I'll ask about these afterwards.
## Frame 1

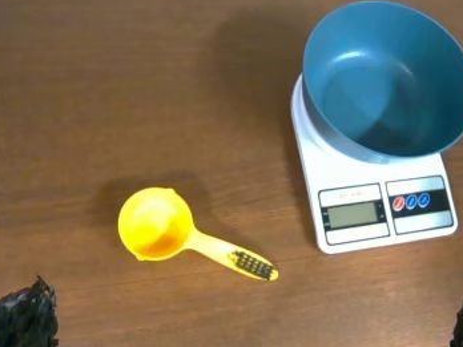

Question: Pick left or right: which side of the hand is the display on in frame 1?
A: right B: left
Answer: A

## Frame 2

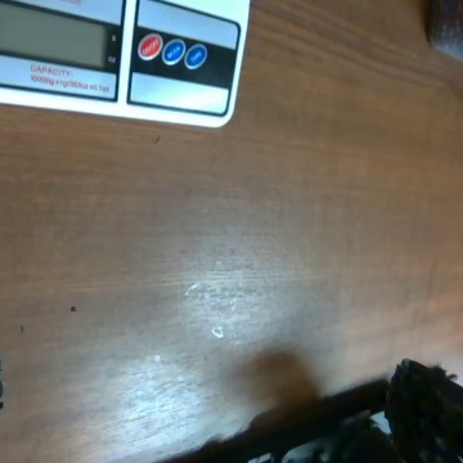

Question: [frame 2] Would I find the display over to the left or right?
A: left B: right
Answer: A

